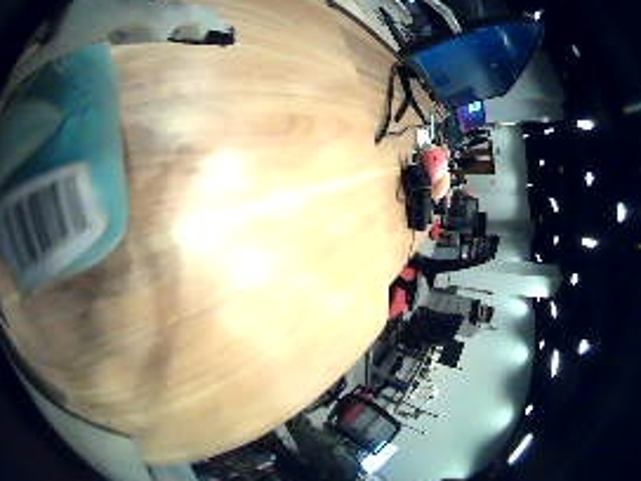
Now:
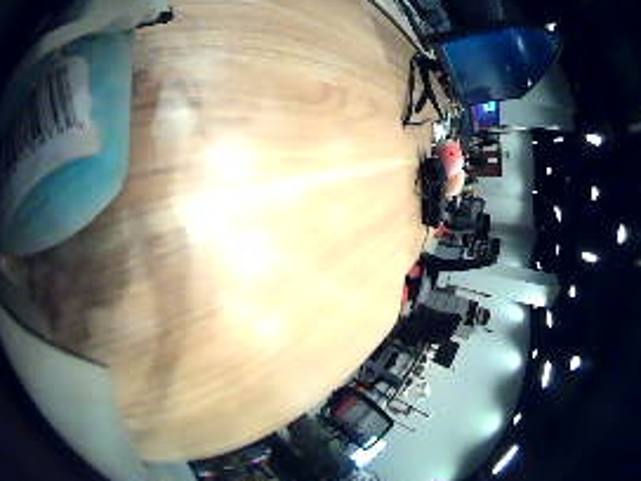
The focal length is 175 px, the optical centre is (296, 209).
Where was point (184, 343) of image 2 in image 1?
[182, 345]
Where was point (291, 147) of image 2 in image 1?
[266, 172]
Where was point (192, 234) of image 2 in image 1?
[185, 251]
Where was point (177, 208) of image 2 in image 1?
[172, 230]
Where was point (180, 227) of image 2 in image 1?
[175, 245]
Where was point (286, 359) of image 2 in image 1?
[276, 362]
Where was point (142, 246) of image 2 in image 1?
[142, 262]
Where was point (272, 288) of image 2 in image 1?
[256, 296]
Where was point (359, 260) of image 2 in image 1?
[340, 268]
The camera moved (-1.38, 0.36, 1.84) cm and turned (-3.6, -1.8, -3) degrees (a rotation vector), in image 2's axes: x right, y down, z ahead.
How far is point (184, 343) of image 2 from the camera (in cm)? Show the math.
Same point in image 1: (182, 345)
Lens distortion: too large to triangulate
Estimated depth ≈ 8.2 cm
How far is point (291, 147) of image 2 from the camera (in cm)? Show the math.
Same point in image 1: (266, 172)
Lens distortion: small
With the camera's turn undone = (266, 172) rotated by (3.6, 1.8, 3) degrees = (273, 159)
Shift in x = 273 - 291 = -18 px
Pixels from centre = 273 - 296 = -23 px
Depth = (focal length × move right - pixels from centre × move ahead) / shift = (175 × (-1.38) - (-23) × 1.84) / (-18) = (-241.5 - (-42.32)) / (-18) = -199.18 / (-18) = 11.1 cm
